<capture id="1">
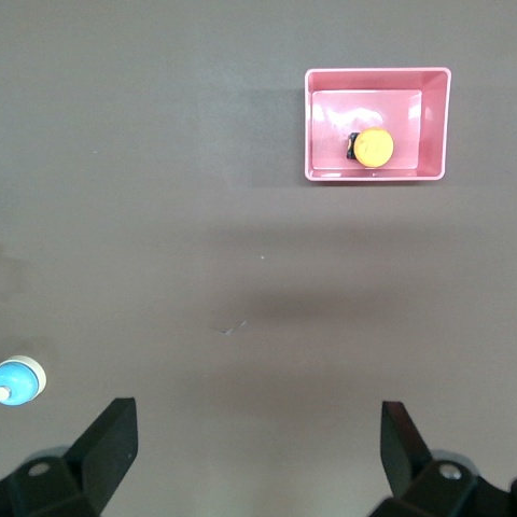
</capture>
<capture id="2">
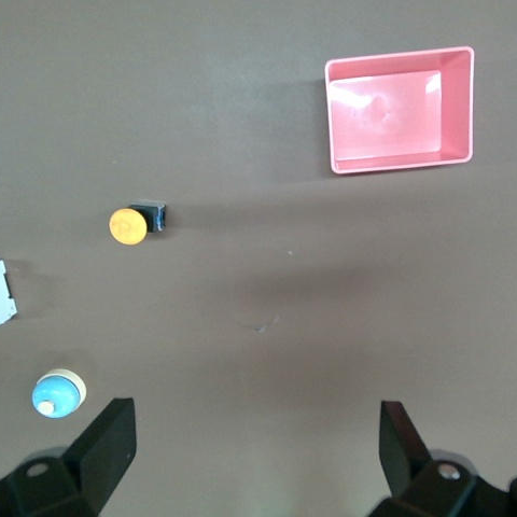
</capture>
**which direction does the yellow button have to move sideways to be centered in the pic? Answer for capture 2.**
right

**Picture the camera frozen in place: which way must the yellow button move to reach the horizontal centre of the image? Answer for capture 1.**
left

